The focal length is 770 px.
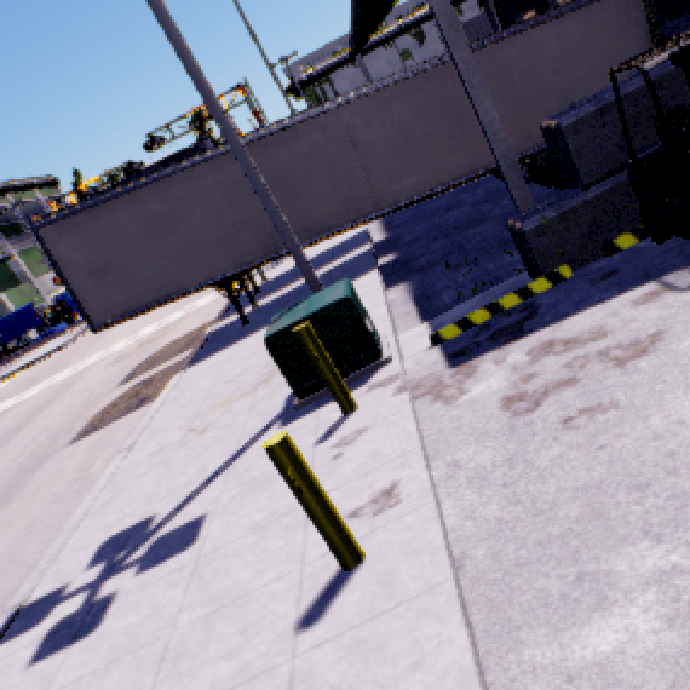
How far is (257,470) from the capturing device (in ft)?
30.8

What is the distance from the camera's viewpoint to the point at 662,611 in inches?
154

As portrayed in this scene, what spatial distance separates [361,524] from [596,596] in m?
2.63

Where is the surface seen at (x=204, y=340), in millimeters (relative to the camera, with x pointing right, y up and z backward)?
(-3578, -41, -21840)

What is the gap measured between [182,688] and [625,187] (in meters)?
8.59

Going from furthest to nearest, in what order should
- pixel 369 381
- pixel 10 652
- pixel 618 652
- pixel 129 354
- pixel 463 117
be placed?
1. pixel 129 354
2. pixel 463 117
3. pixel 369 381
4. pixel 10 652
5. pixel 618 652

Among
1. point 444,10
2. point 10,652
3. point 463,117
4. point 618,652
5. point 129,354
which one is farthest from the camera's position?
point 129,354

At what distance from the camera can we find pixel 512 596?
4.76 metres

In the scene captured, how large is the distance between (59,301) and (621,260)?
77768mm

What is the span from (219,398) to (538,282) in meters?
6.29

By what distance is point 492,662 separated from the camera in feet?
14.1

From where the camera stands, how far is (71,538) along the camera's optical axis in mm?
10810

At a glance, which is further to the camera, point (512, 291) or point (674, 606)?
point (512, 291)

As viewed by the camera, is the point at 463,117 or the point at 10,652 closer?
the point at 10,652

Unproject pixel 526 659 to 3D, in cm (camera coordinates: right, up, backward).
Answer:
(104, -182, -415)

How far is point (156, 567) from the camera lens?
26.8ft

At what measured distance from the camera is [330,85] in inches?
3143

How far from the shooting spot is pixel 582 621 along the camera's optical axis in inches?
165

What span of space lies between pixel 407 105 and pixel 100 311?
899 centimetres

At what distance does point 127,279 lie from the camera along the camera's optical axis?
20.4 meters

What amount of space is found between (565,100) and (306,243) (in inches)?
283

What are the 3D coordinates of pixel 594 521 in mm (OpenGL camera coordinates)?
(1725, -1223, -5039)

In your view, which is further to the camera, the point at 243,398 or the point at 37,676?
the point at 243,398
